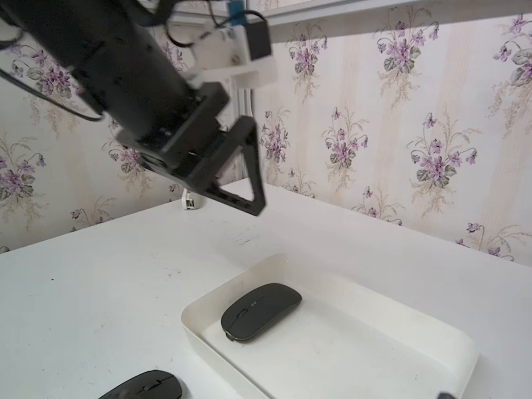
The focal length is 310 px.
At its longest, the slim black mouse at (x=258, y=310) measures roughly 10.5 centimetres.
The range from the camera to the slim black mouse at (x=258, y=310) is 38.2 centimetres.
